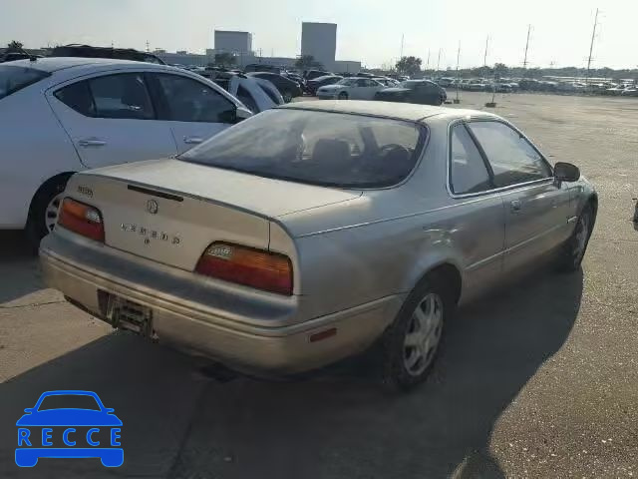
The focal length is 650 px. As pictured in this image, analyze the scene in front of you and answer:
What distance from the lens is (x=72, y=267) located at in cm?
321

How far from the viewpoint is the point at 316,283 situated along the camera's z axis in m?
2.65

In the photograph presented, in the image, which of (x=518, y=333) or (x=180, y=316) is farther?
(x=518, y=333)

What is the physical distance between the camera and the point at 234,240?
2734 mm

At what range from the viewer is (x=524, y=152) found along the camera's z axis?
15.8 feet

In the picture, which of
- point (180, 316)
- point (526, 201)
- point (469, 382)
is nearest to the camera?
point (180, 316)

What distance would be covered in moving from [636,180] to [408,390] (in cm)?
1021

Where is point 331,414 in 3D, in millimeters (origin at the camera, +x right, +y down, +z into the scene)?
(61, 861, 3205)

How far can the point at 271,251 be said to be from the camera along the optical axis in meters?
2.65

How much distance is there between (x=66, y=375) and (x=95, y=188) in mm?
1005

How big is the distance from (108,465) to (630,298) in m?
4.28

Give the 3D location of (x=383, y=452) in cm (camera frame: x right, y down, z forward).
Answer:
(29, 96, 294)

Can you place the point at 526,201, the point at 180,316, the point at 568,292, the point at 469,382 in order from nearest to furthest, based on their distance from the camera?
the point at 180,316 < the point at 469,382 < the point at 526,201 < the point at 568,292

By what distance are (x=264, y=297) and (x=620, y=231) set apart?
624cm

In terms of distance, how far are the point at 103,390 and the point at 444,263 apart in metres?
1.87

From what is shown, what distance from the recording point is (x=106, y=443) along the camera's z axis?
288cm

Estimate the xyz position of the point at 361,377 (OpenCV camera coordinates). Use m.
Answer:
(0.23, 0.75, 3.56)

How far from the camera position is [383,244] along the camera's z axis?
298cm

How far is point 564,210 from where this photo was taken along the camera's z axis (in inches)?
200

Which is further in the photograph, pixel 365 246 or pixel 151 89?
pixel 151 89

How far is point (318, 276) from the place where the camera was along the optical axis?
266cm

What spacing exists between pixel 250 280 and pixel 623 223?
674 centimetres

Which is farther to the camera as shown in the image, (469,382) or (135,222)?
(469,382)
